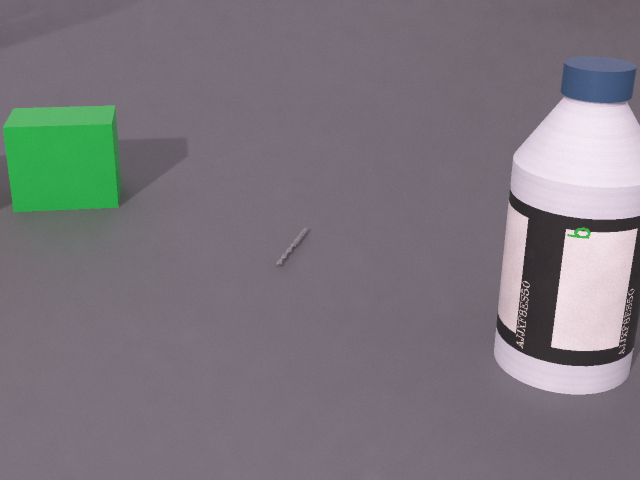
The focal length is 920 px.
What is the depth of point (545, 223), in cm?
39.7
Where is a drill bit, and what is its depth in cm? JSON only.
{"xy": [292, 246], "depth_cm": 56.3}
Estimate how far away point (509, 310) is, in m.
0.43
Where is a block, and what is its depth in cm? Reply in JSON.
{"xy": [63, 158], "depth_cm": 60.9}
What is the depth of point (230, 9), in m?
1.36
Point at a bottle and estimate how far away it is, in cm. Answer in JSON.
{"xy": [574, 238], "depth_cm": 39.3}
